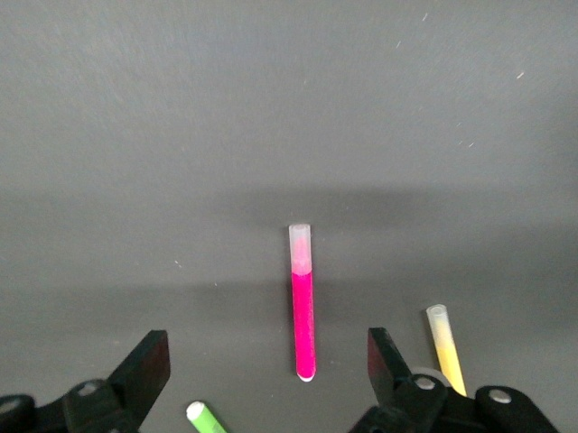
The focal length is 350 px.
Along the line the hand is pointing, how far ahead of the fingertips does the pink marker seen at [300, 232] lie, in cm? Just the number.
10.0
To line the hand up with the pink marker, how far left or right, and how far up or down, in cm?
right 1.6 and up 4.5
